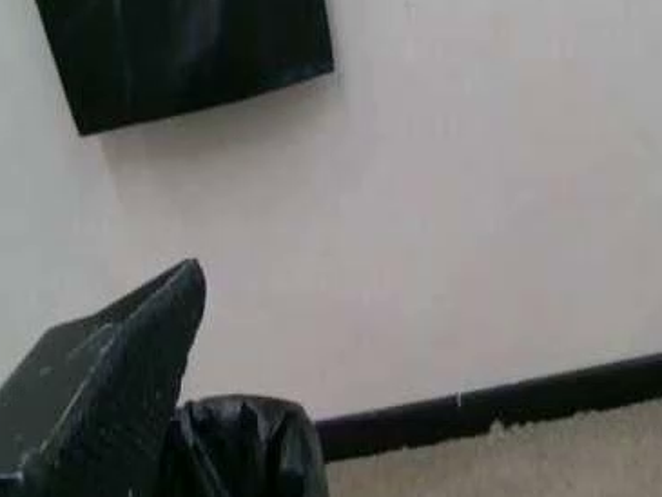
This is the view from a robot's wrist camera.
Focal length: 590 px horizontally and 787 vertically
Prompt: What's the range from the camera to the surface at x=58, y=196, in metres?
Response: 0.767

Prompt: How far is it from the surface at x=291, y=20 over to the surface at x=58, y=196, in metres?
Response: 0.346

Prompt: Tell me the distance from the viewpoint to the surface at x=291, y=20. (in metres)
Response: 0.639

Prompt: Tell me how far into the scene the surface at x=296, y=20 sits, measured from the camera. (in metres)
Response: 0.639

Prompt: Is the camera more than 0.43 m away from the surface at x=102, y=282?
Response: yes

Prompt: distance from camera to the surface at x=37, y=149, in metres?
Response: 0.752

